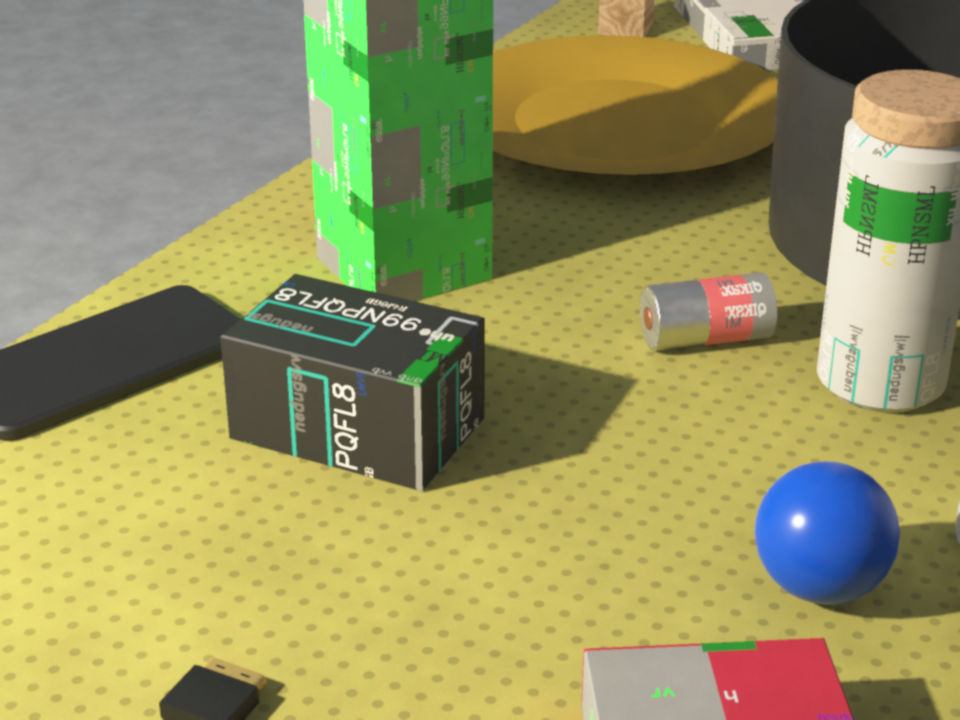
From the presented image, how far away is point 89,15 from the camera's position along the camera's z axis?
11.238 ft

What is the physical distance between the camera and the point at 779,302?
0.92m

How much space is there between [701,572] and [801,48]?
38.0 centimetres

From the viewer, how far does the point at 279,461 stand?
31.17 inches

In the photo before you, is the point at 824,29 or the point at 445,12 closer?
the point at 445,12

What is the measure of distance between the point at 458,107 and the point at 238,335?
0.588 ft

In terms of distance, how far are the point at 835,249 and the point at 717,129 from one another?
30.7 centimetres

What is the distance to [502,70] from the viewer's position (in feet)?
3.80

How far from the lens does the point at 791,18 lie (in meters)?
0.95

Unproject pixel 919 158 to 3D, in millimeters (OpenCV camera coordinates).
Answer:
(189, -87, 755)

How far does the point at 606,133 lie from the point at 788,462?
1.180ft

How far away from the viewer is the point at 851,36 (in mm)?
1013

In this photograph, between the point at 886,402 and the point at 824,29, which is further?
the point at 824,29

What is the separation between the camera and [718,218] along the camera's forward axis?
1001 mm

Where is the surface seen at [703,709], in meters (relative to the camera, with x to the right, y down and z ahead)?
(0.078, 0.122, 0.611)

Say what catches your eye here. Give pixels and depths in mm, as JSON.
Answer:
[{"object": "jar", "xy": [895, 245], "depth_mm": 776}, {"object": "box", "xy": [355, 379], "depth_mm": 756}]

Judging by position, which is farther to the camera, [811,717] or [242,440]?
[242,440]

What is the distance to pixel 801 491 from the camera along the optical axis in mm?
682
